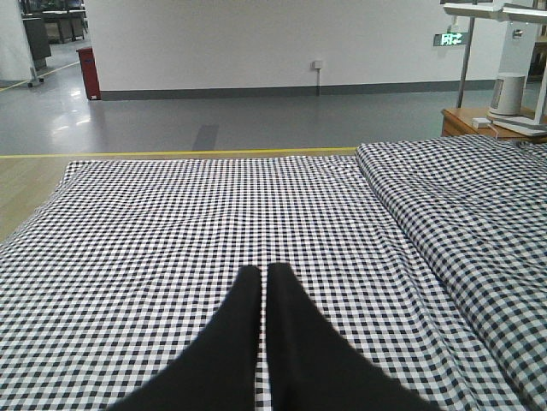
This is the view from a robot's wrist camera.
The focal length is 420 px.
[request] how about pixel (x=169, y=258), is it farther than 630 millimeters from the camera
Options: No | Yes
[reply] Yes
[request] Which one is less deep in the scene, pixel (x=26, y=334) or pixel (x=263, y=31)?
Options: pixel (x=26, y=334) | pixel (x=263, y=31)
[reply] pixel (x=26, y=334)
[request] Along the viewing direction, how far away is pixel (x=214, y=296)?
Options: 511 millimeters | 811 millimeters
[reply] 811 millimeters
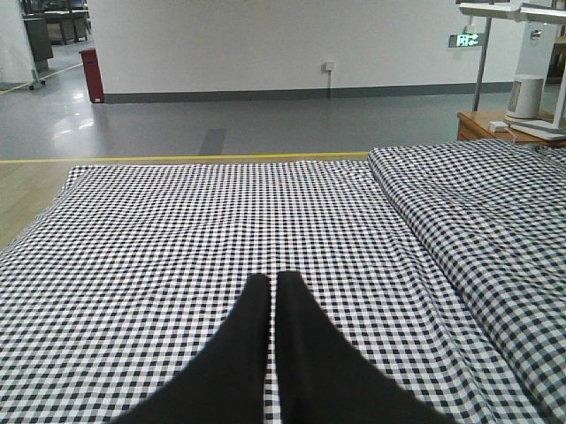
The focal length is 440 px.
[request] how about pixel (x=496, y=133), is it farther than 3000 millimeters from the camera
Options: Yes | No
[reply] No
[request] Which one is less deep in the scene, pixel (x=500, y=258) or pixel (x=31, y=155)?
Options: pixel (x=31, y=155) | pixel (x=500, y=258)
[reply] pixel (x=500, y=258)
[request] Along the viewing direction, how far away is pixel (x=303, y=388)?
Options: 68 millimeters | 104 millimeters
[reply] 68 millimeters
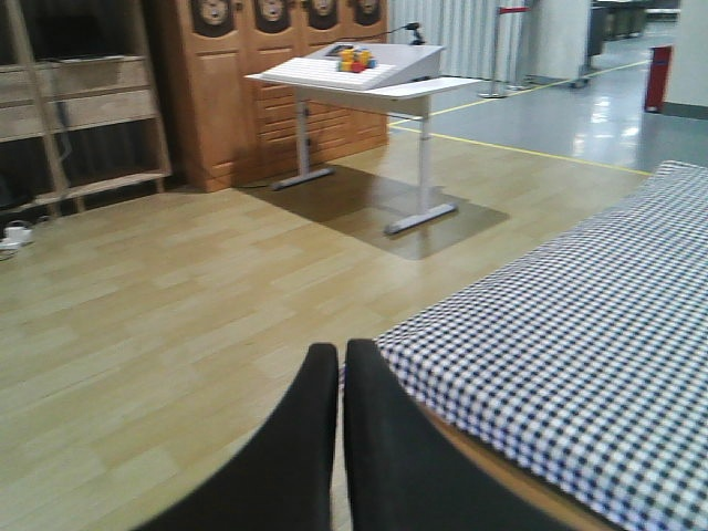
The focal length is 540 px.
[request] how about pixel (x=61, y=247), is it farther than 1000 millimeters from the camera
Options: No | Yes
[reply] Yes
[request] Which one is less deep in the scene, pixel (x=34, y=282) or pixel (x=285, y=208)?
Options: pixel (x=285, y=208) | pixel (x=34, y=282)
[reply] pixel (x=34, y=282)
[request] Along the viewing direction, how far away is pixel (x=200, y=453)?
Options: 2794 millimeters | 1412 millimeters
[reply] 1412 millimeters
